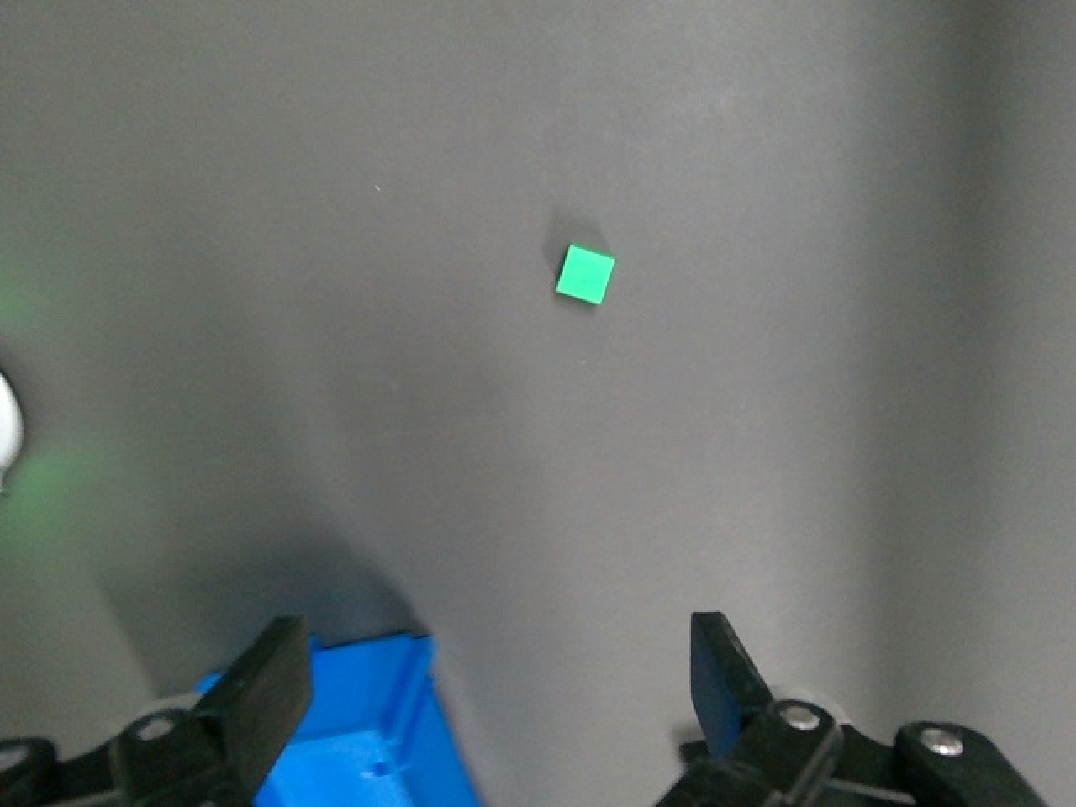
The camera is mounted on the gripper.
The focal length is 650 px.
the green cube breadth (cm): 3.5
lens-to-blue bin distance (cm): 48.1
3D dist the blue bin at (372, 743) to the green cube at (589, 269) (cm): 38.7
